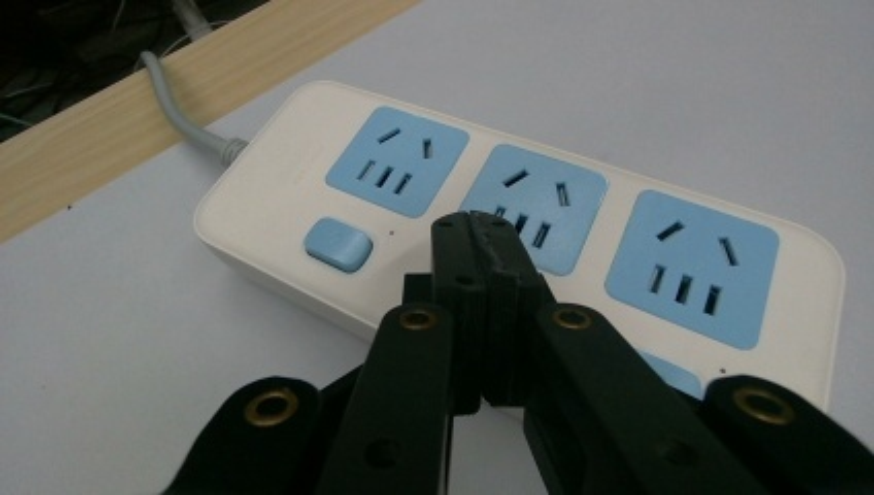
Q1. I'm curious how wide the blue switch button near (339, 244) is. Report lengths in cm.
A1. 1.2 cm

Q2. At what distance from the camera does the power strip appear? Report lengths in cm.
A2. 10.7 cm

